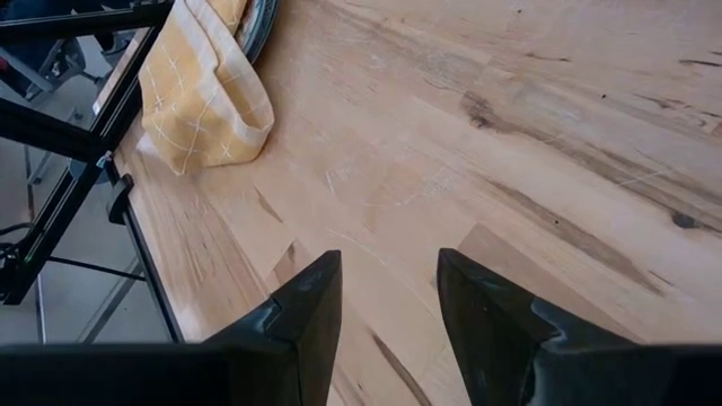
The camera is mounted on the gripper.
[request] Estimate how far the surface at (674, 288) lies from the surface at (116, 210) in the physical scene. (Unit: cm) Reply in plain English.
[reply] From the surface at (116, 210) to the surface at (674, 288) it is 54.2 centimeters.
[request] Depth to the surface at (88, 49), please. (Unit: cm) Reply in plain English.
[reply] The z-distance from the camera to the surface at (88, 49) is 218.1 centimeters.
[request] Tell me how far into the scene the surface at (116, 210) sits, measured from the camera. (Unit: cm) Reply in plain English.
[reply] Relative to the camera, the surface at (116, 210) sits at a depth of 46.2 centimeters.
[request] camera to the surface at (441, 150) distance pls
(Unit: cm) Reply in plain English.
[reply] Along the camera's viewing axis, the surface at (441, 150) is 22.3 centimeters out.
